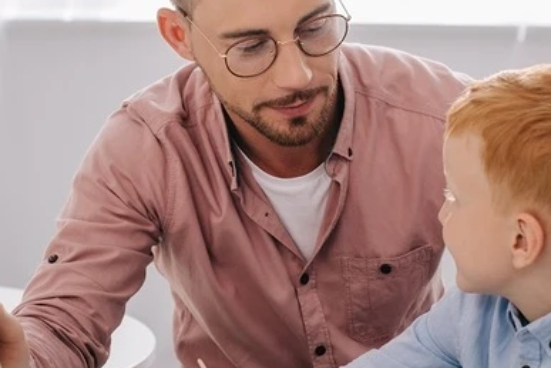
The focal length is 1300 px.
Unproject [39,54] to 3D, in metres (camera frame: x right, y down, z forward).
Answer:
(-0.71, -0.39, 3.91)

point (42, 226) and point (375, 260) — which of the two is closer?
point (375, 260)

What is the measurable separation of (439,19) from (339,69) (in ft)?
5.83

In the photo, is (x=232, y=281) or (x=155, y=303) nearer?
(x=232, y=281)

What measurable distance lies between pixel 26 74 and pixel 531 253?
109 inches

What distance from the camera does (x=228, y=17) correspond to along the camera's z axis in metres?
1.80

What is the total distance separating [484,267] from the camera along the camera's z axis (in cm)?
140

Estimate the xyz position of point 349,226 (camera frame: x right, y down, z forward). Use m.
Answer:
(0.11, 0.06, 1.95)

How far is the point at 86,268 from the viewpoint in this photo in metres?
1.78

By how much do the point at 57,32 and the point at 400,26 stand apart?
102 centimetres

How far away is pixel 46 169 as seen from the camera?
3928 millimetres

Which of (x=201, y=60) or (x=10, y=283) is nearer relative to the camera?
(x=201, y=60)

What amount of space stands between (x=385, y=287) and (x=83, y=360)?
19.9 inches

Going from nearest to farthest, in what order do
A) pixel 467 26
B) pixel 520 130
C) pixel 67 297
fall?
1. pixel 520 130
2. pixel 67 297
3. pixel 467 26

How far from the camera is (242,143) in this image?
6.56ft

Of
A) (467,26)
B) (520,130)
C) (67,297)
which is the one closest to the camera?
(520,130)

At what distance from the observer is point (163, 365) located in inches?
153

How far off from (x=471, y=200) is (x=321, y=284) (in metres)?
0.59

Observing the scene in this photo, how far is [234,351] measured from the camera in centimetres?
203

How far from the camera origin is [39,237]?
394 cm

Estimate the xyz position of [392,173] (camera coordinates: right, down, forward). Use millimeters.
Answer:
(177, -16, 1974)

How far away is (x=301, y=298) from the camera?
1.95m

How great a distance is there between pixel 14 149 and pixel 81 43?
38 centimetres
